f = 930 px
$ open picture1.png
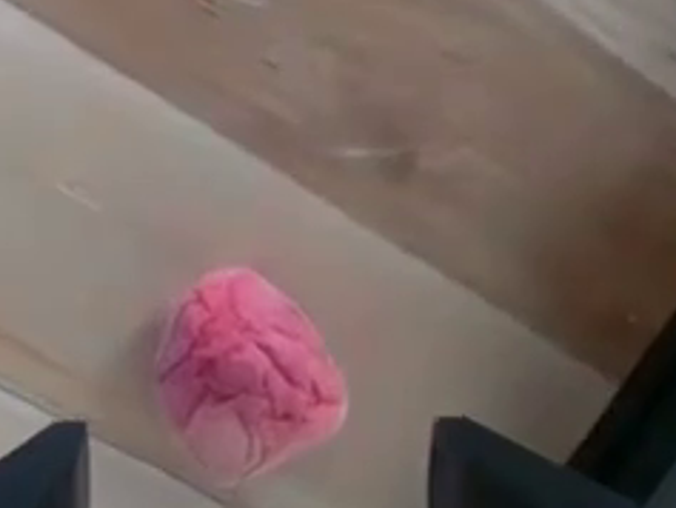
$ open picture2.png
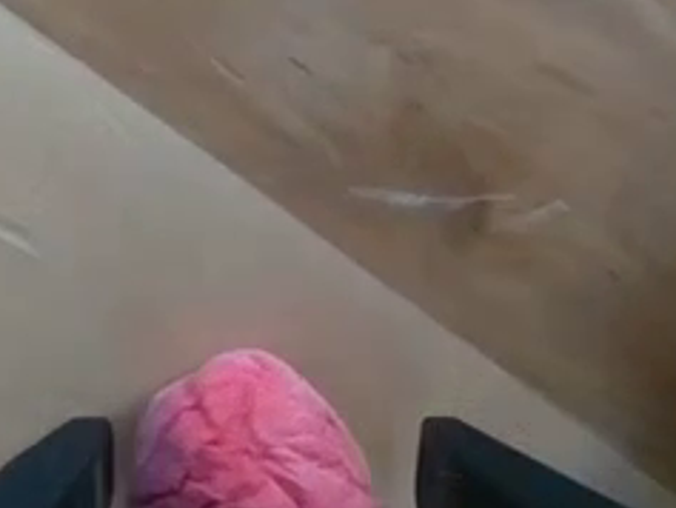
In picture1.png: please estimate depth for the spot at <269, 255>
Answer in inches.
6.0
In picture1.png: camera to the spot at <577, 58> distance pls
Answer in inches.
6.3
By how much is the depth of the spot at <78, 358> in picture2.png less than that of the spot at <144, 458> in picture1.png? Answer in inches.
2.0
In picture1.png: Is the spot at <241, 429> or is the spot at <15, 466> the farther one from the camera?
spot at <241, 429>
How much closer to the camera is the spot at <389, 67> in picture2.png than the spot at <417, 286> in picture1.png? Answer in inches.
2.3
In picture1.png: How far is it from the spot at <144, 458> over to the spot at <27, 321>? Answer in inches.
1.2
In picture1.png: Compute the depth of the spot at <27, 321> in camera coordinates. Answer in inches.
5.6
